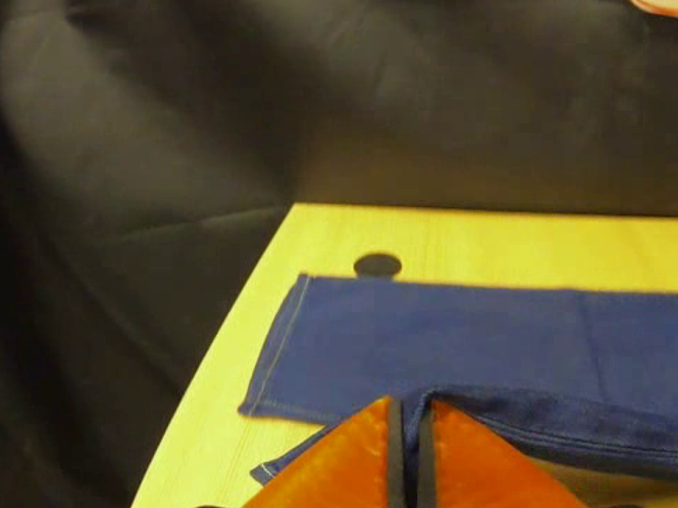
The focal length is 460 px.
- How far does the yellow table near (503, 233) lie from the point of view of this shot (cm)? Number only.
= 53
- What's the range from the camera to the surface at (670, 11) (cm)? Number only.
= 32
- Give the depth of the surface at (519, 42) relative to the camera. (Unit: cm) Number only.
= 39
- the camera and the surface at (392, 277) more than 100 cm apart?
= No.
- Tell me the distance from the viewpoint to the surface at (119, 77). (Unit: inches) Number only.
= 19
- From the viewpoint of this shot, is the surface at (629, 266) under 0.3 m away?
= No.
